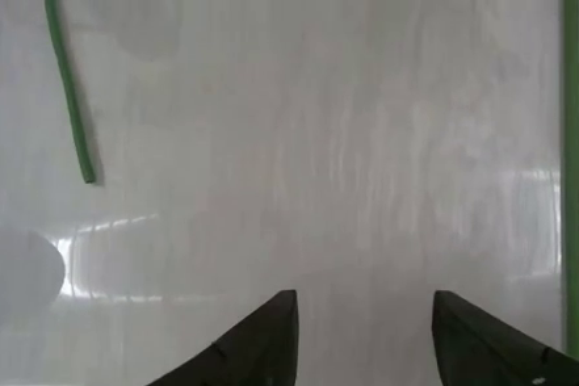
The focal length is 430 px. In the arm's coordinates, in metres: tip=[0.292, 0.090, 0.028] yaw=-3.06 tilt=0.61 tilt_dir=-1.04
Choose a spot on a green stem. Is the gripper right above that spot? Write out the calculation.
Green stem: at (61, 59)
Going straight down, the gripper lands at: (388, 312)
Offset right in the picture ~ -0.146 m
Offset up in the picture ~ 0.113 m
Picture right, in the arm's axes = (cos(yaw), sin(yaw)) = (cos(-3.06), sin(-3.06)) = (-0.997, -0.082)
Picture up, in the arm's axes = (-sin(yaw), cos(yaw)) = (0.082, -0.997)
Move = offset right * picture right + offset up * picture up = -0.146 * (-0.997, -0.082) + 0.113 * (0.082, -0.997) = (0.155, -0.101) m
Target = tip + move = (0.292, 0.090) + (0.155, -0.101) = (0.447, -0.011) m
Length of the move = sqrt(0.155**2 + (-0.101)**2) = 0.185 m
Lined up (within 0.02 m)? 0.185 >= 0.02, so no
